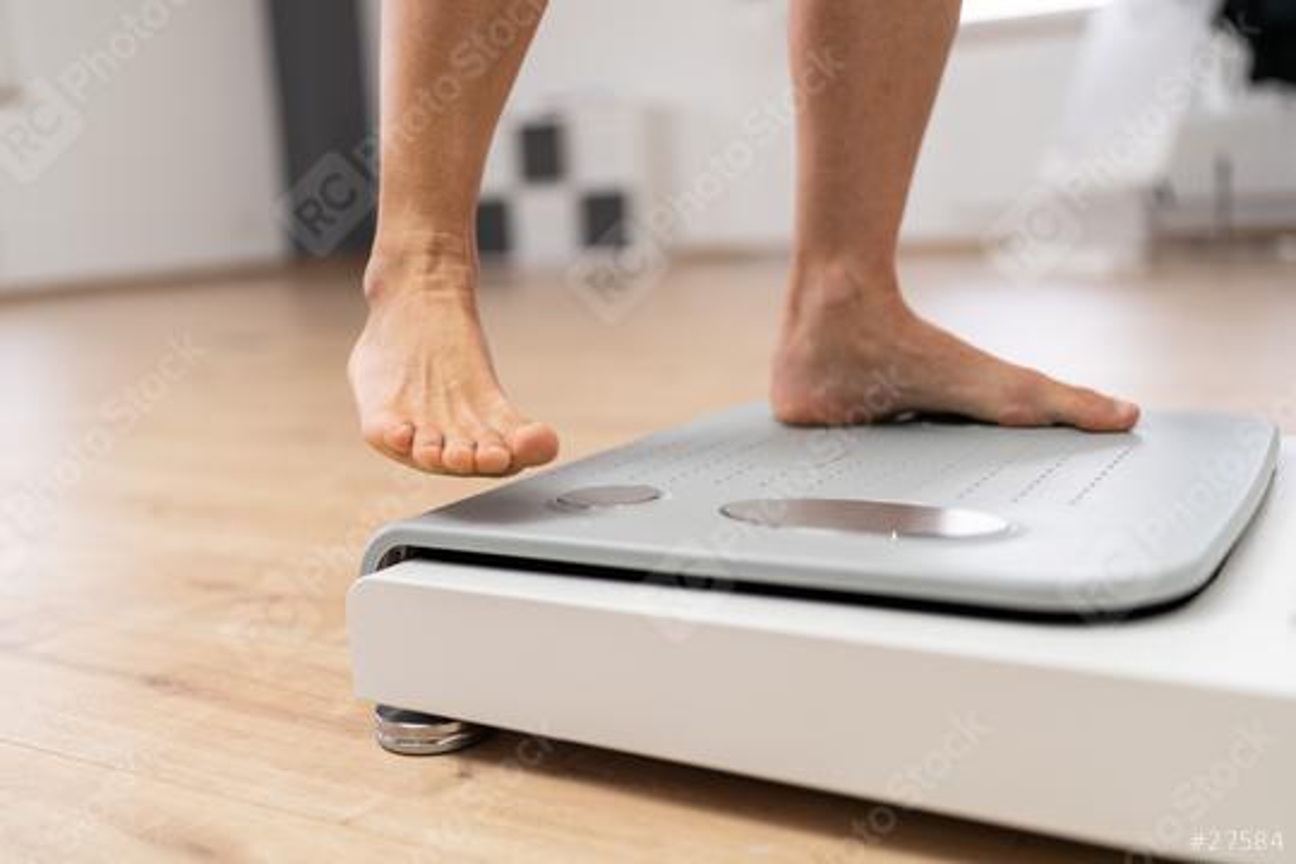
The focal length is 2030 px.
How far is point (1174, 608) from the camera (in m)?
0.946
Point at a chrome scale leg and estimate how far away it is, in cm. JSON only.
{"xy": [423, 733], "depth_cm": 106.1}
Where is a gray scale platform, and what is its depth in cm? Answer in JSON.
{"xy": [891, 507], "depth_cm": 105.0}
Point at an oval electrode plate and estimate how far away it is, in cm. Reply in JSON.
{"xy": [870, 517], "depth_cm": 103.6}
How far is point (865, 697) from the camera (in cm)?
92.8
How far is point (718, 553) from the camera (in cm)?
99.0
